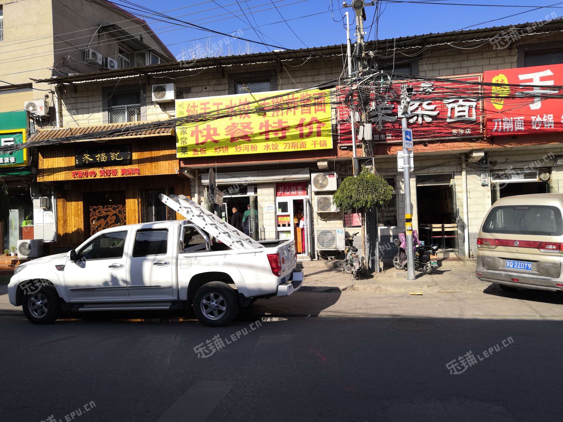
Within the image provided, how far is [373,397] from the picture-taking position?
12.9ft

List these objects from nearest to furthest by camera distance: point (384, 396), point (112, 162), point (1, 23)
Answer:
point (384, 396)
point (112, 162)
point (1, 23)

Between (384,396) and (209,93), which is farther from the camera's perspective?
(209,93)

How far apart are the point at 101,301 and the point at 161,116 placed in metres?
9.51

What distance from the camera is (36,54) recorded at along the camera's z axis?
16062mm

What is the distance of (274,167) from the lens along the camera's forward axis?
14.0 metres

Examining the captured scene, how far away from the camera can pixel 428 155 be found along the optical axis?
13.3 m

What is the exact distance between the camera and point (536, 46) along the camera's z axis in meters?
12.8

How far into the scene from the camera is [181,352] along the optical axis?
18.0ft

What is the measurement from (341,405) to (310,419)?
40 centimetres

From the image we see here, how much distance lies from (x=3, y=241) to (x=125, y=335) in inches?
526

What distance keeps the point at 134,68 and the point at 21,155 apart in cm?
537

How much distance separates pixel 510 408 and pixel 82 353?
17.5 feet

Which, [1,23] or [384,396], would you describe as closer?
[384,396]

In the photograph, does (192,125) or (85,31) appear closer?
(192,125)

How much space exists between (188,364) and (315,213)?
9.37 m

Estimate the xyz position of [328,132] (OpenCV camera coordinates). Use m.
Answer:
(1.51, -2.52, 12.77)

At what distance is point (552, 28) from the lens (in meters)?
12.1

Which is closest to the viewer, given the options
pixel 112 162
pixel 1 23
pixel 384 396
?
pixel 384 396

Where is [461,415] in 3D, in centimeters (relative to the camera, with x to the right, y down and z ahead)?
(160, 182, 356)

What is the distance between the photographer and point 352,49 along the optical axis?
12.6 meters

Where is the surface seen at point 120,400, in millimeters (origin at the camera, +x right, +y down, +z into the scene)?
(-1661, 1955, 4102)

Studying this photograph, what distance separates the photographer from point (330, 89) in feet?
41.9
